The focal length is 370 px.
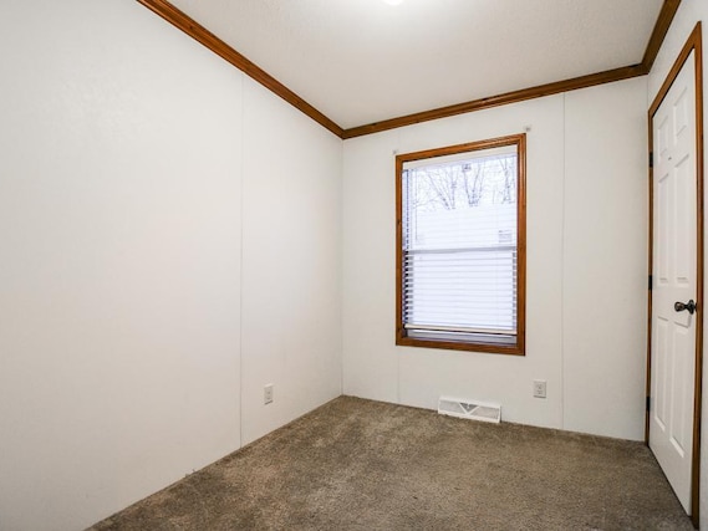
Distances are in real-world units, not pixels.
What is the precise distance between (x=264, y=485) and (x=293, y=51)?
8.40 ft

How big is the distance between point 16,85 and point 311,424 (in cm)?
254

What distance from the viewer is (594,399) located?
2587mm

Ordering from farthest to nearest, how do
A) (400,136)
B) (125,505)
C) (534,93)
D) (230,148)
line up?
1. (400,136)
2. (534,93)
3. (230,148)
4. (125,505)

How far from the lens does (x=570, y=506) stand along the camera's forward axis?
178 centimetres

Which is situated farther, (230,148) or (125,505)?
(230,148)

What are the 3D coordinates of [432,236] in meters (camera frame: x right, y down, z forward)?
(0.68, -0.25, 3.21)

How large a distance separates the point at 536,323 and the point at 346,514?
6.21 feet

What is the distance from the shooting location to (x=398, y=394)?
325cm

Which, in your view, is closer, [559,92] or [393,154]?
[559,92]

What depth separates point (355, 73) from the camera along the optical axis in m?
2.60

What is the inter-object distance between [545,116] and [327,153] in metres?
1.78

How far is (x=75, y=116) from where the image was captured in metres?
1.56

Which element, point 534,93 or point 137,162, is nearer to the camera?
point 137,162

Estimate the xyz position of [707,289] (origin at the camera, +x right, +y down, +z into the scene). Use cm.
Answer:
(144, 10, 152)

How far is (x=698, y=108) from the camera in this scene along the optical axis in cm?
159

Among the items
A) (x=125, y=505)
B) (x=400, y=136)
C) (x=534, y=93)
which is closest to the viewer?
(x=125, y=505)

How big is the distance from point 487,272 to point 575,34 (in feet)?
5.40

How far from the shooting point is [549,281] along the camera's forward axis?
108 inches

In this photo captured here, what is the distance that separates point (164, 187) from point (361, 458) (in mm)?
1935

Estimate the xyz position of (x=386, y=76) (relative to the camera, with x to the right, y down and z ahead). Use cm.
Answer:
(23, -135, 263)

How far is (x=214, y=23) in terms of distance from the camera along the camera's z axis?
2.08 meters

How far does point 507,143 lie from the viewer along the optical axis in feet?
9.46
